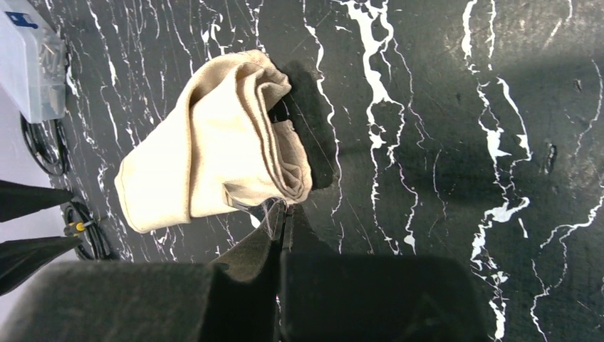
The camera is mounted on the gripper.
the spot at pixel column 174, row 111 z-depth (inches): 9.9
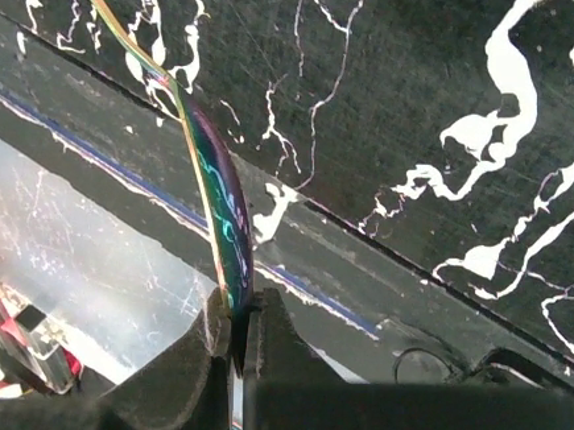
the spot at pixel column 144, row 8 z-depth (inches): 9.4
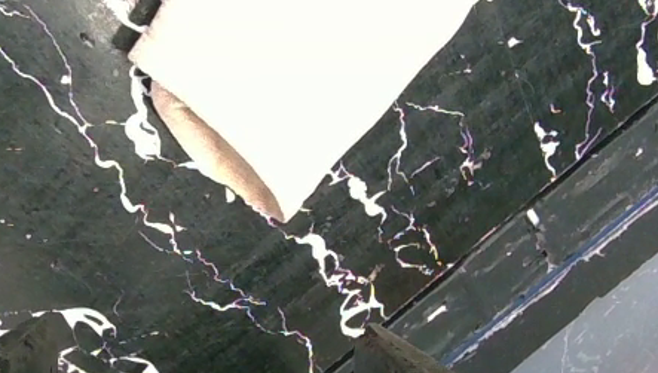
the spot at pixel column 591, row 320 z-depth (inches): 18.8
